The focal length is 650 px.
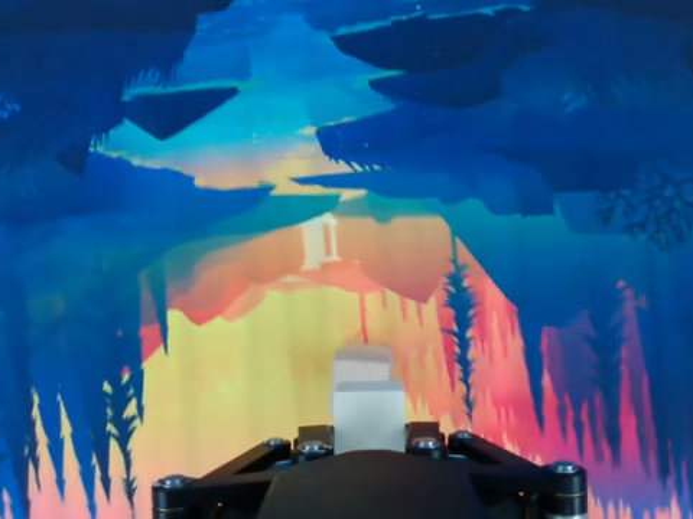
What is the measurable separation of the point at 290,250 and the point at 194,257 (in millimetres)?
58

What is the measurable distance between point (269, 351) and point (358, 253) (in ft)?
0.262

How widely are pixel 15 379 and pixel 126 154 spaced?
15.0 cm

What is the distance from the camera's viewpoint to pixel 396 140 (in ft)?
1.262

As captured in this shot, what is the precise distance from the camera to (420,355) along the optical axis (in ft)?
1.277

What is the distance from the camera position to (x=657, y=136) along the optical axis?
37.8 cm

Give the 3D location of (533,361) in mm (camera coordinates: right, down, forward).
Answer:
(112, 61, 386)

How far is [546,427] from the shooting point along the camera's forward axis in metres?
0.387

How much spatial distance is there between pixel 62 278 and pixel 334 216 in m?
0.165

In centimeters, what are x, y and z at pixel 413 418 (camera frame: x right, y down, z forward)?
(4.0, 9.6, 39.0)

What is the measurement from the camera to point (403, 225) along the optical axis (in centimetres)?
38.7

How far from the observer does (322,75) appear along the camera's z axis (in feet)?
1.263

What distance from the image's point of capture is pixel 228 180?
1.278ft

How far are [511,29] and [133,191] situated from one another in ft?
0.791

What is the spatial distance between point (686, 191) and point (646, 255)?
0.045 m

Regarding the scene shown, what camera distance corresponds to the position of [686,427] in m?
0.384

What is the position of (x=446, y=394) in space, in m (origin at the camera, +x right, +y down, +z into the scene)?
(0.060, 0.081, 0.389)

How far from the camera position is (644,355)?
0.383 meters
